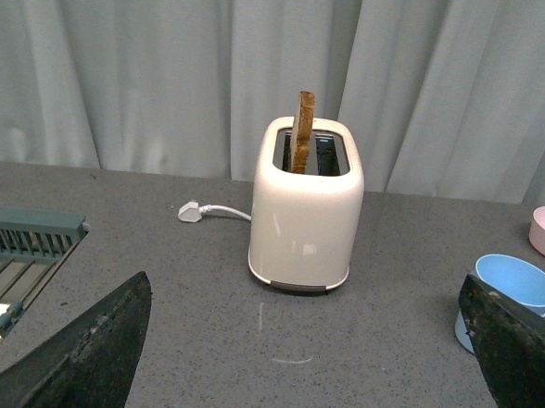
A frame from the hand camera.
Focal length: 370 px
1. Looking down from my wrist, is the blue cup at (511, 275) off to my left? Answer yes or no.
no
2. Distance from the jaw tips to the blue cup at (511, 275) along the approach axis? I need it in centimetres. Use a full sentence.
Along the gripper's pointing direction, the blue cup at (511, 275) lies ahead of the fingertips by 25.3cm.
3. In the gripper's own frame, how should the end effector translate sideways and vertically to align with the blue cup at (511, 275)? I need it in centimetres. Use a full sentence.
The sideways and vertical offset from the gripper's axis to the blue cup at (511, 275) is 26.9cm right and 20.1cm down.
